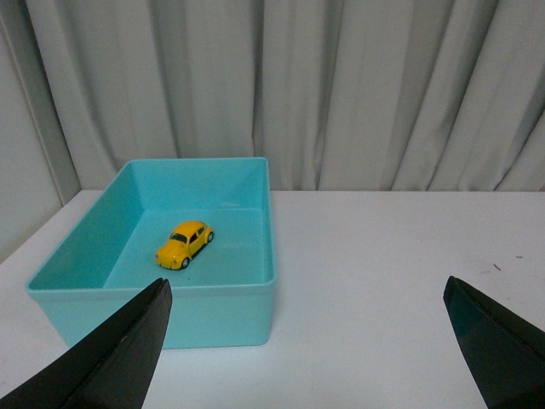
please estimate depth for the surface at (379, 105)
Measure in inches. 22.8 in.
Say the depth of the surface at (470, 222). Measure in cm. 61.5 cm.
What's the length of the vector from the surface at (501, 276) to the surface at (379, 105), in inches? 12.8 in.
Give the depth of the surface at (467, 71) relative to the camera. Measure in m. 0.567 m.
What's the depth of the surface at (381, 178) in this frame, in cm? 66.9 cm.
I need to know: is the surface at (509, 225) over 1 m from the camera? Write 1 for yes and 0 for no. 0
